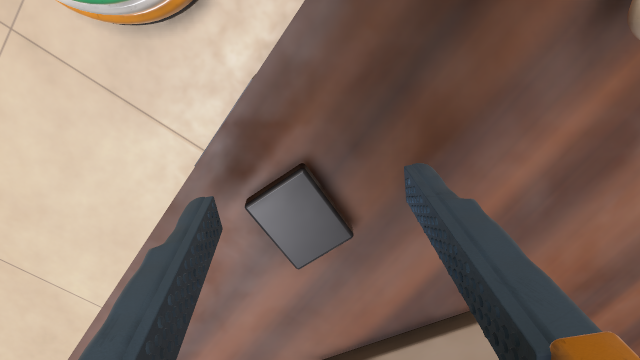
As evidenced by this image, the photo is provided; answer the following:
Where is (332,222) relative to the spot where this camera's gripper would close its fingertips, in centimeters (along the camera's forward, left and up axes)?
(2.0, -1.0, -1.3)

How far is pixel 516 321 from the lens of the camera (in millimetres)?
80

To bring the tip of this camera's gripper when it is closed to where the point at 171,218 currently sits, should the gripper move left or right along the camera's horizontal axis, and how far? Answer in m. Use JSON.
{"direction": "left", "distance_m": 0.070}

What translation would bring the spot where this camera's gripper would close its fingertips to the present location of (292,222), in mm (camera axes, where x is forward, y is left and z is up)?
(19, 9, -13)

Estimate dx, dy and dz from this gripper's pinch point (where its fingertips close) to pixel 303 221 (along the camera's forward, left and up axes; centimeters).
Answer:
(1.9, 0.4, -1.2)

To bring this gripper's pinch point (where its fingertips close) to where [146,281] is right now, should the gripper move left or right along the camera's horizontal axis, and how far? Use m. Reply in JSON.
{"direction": "left", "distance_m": 0.046}

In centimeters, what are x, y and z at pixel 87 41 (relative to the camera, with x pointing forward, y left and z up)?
(87.9, 52.5, 31.3)

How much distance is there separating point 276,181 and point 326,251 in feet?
0.143

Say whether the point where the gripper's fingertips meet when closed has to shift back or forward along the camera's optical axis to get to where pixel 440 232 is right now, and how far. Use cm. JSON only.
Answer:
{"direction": "back", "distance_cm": 4.6}

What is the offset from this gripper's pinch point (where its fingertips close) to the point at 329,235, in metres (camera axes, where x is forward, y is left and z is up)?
(0.022, -0.008, -0.019)

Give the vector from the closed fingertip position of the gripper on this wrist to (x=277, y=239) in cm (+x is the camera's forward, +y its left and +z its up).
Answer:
(2.2, 1.7, -2.1)

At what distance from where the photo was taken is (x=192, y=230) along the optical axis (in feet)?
0.453

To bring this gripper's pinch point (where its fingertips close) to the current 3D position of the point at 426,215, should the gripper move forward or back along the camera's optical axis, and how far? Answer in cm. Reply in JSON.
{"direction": "back", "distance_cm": 3.0}

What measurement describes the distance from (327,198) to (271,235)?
0.033 meters

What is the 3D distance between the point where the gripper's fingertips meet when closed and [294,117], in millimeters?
38

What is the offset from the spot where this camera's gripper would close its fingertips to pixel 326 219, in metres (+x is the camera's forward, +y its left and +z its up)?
(0.019, -0.007, -0.011)

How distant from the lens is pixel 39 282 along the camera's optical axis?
1.115m

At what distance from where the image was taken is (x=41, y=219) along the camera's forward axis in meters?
1.040

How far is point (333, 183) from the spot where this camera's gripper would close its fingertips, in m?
0.026

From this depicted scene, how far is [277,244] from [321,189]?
0.035 metres
